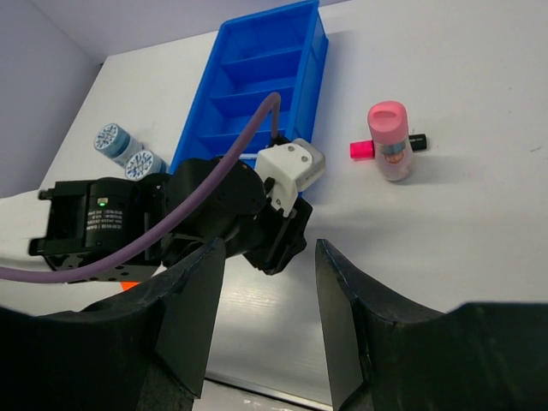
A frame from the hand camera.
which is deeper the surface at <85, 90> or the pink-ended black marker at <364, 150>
The surface at <85, 90>.
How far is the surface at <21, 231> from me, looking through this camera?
237 mm.
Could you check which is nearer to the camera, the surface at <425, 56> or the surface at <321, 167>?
The surface at <321, 167>.
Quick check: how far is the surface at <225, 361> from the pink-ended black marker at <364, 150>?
350 mm.
